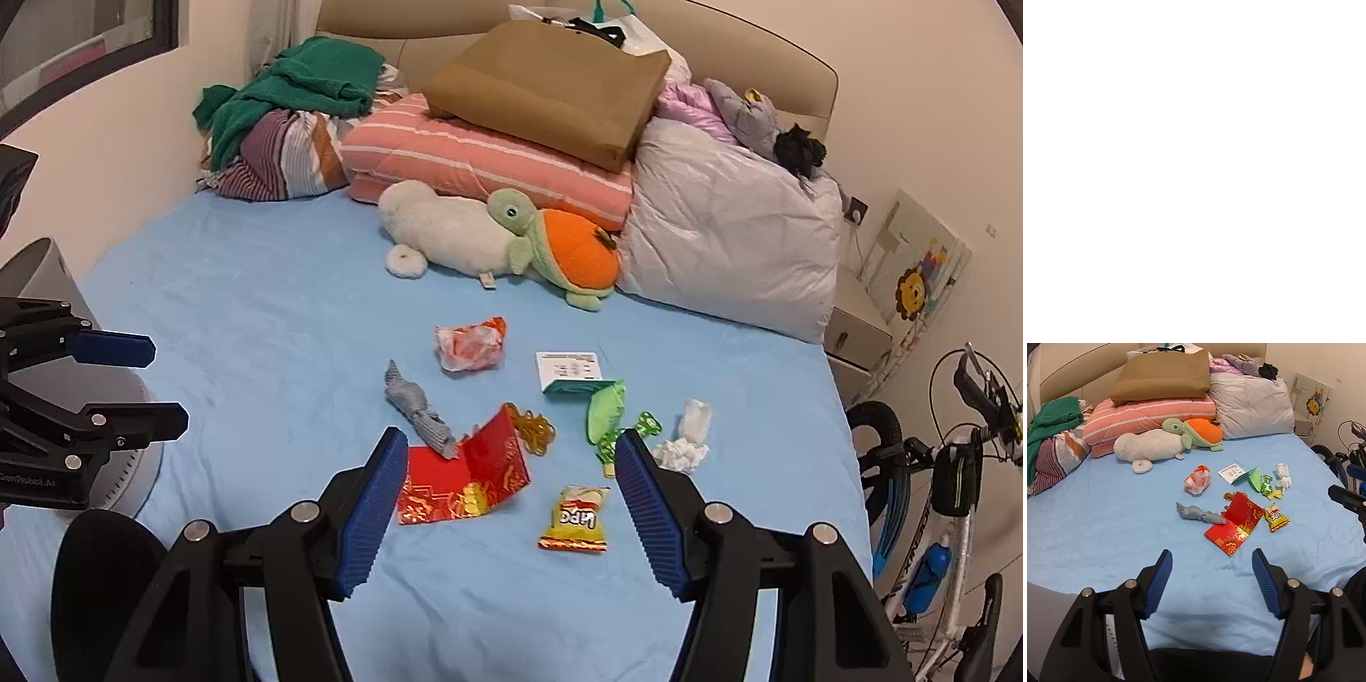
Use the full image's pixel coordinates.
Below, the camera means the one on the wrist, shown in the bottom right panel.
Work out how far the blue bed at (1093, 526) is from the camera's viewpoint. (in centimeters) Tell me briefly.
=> The blue bed at (1093, 526) sits 43.1 centimeters from the camera.
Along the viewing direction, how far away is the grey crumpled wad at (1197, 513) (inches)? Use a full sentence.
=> The distance from the camera to the grey crumpled wad at (1197, 513) is 16.3 inches.
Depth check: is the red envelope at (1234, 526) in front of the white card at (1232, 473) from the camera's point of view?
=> Yes.
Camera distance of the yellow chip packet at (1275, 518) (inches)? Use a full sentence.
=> The yellow chip packet at (1275, 518) has a depth from the camera of 15.9 inches.
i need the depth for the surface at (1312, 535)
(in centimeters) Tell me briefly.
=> The depth of the surface at (1312, 535) is 38.8 centimeters.
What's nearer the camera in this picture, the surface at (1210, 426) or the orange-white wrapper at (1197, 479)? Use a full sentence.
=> Measured from the camera, the closer of the surface at (1210, 426) and the orange-white wrapper at (1197, 479) is the orange-white wrapper at (1197, 479).
